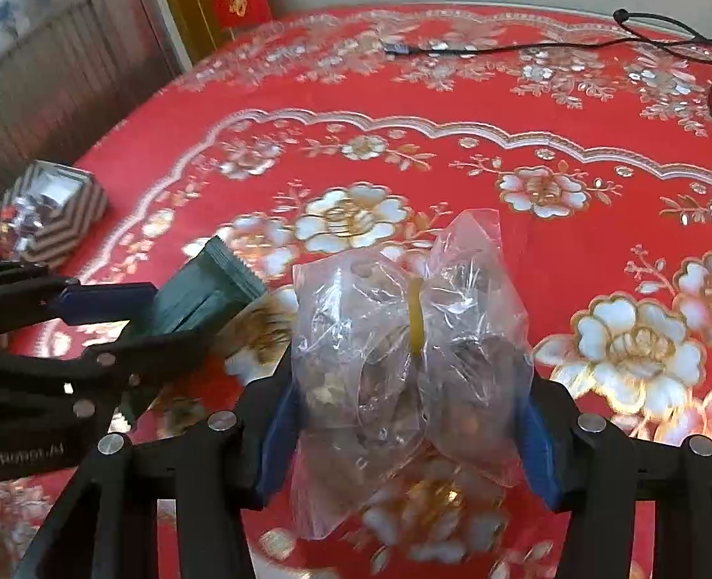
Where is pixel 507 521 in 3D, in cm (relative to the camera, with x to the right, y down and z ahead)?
(4.9, 8.2, 11.3)

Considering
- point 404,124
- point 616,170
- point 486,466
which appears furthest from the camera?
point 404,124

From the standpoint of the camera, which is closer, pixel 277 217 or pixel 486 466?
pixel 486 466

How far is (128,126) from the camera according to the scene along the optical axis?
41.3cm

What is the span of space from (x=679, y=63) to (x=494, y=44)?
0.663 feet

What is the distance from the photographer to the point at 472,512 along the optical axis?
0.118m

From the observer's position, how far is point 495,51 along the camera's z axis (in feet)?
0.996

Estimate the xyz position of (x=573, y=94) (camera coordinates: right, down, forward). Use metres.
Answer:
(0.163, -0.147, 0.241)

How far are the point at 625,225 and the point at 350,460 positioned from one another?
17.3 centimetres

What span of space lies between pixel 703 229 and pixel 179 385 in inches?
11.16

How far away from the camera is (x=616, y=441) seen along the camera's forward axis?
0.064 metres

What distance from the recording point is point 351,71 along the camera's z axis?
331 millimetres

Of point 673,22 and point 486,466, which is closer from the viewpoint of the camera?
point 486,466

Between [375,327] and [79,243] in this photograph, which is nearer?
[375,327]

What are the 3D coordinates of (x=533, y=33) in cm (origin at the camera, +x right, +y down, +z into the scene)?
(18.1, -26.7, 32.0)

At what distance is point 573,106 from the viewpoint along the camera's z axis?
0.232 metres

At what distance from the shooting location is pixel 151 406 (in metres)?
0.173

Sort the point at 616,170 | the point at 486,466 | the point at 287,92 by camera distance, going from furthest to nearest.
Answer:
the point at 287,92 → the point at 616,170 → the point at 486,466

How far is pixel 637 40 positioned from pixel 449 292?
41.1cm

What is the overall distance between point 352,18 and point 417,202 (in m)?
0.396

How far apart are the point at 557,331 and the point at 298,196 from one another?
165mm

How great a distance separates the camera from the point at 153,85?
0.630 m

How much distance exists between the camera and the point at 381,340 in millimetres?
93
